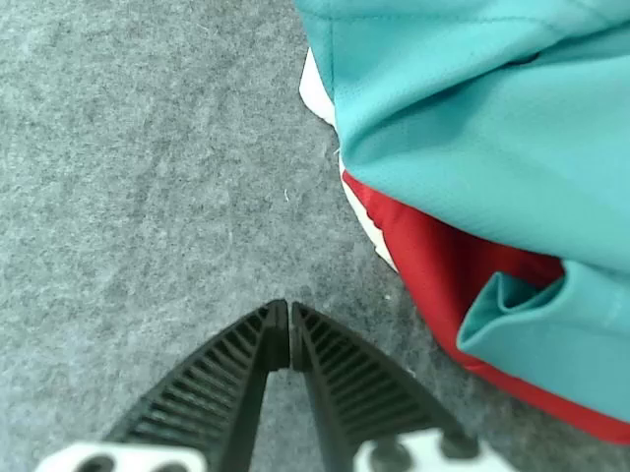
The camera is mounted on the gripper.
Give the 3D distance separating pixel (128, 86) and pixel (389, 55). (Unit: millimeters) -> 117
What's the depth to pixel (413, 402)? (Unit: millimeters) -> 89
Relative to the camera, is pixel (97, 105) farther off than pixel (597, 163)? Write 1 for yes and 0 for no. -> 1
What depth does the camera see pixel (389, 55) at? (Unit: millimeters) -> 113
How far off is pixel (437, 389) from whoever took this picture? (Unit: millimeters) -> 150
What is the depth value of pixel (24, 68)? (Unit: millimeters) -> 184
